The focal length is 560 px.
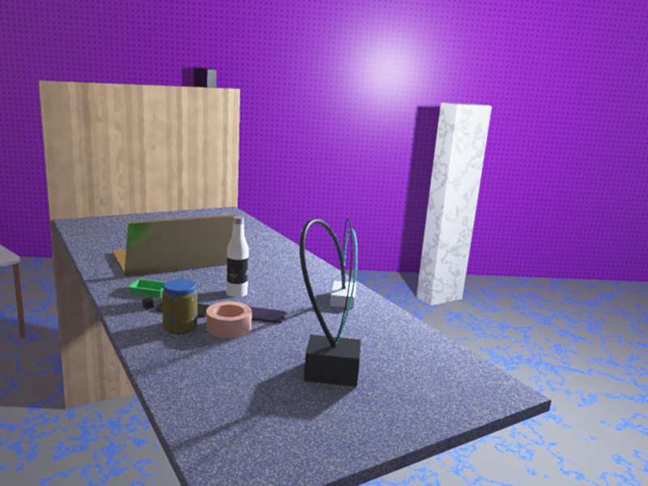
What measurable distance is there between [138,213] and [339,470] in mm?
1736

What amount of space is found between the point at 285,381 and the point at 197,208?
1477 mm

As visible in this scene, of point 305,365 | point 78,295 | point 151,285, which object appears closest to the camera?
point 305,365

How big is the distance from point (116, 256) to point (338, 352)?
975 millimetres

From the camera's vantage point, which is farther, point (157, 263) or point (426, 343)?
point (157, 263)

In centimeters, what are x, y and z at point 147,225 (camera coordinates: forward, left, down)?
(162.3, 51.0, -5.0)

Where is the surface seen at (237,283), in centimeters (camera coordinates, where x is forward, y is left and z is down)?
(161.9, 24.8, 11.5)

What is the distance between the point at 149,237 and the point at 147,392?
0.62 meters

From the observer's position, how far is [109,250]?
1.94 metres

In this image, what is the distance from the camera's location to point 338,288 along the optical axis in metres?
1.65

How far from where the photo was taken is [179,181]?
2458 mm

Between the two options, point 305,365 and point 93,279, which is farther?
point 93,279

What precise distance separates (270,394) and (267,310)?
0.39 metres

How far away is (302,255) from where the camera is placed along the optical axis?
1.20 metres

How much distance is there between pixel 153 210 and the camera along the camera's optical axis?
2.44 metres

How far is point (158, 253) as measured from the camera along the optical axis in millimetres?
1718

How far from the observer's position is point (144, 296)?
159.1cm

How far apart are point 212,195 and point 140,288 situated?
1.03 meters

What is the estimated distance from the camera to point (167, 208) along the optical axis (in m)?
2.46

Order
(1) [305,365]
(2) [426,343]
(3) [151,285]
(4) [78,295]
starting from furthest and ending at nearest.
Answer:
(4) [78,295]
(3) [151,285]
(2) [426,343]
(1) [305,365]

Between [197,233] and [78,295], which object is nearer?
[197,233]

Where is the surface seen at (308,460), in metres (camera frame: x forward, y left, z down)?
(0.980, 0.027, 0.378)

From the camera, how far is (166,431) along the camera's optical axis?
1030mm
